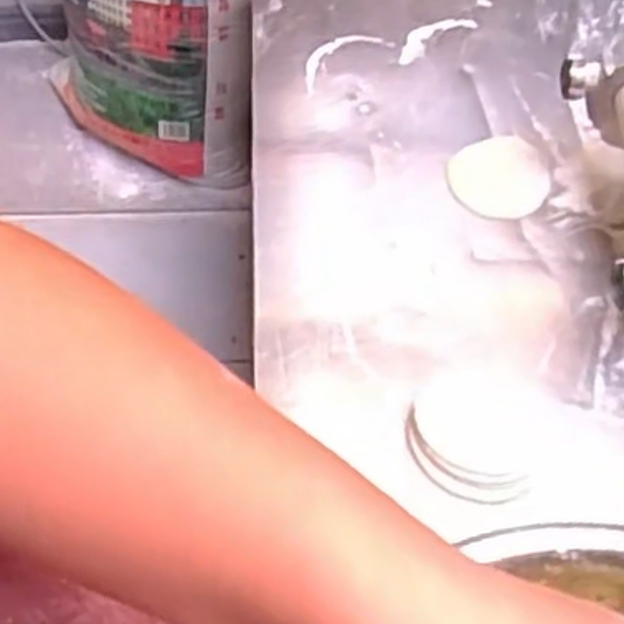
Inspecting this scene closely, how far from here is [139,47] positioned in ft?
4.69

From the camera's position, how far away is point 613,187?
70.2 centimetres

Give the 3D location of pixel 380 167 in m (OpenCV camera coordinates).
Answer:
(0.051, -0.108, 0.710)

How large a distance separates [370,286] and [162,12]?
84.9cm

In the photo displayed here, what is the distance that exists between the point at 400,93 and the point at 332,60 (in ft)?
0.20

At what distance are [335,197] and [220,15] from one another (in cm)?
77.1

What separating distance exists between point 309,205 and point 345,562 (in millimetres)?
445

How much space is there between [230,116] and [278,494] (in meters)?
1.29

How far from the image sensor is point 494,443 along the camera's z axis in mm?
609

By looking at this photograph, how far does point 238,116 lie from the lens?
150.3 centimetres

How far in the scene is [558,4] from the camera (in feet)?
2.62

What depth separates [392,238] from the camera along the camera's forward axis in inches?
27.08

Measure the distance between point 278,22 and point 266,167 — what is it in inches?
6.02

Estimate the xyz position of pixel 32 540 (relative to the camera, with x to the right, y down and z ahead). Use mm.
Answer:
(-86, 69, 300)

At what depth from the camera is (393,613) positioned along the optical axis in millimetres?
267

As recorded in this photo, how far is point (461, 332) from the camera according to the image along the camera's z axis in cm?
65.5

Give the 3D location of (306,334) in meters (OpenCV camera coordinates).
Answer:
(-0.004, 0.013, 0.647)

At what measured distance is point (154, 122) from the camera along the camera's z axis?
4.977 ft
